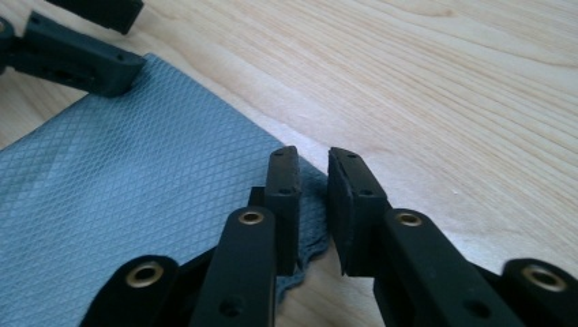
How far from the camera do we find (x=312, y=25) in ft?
0.518

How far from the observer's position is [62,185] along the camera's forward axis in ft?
0.385

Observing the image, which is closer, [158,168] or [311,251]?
[311,251]

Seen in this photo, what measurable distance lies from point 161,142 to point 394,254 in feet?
0.338

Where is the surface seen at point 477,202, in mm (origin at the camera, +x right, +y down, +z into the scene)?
(71, 15, 111)

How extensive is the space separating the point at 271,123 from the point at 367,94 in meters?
0.046

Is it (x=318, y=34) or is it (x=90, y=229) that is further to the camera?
(x=318, y=34)

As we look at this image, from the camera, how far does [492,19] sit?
0.156 m

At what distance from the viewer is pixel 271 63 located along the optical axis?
146mm

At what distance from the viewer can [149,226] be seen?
9.5cm

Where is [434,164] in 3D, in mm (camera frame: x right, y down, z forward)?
(59, 0, 119)

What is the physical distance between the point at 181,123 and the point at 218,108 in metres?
0.017

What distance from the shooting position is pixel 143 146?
0.411ft

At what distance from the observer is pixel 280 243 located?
0.245 feet

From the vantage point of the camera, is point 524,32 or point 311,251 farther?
point 524,32

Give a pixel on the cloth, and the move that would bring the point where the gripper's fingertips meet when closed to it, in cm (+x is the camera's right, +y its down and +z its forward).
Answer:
[150,184], offset (-6.3, 0.2, 0.5)

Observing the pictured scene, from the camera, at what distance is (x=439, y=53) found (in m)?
0.146

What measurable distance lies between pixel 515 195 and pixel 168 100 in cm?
14.8
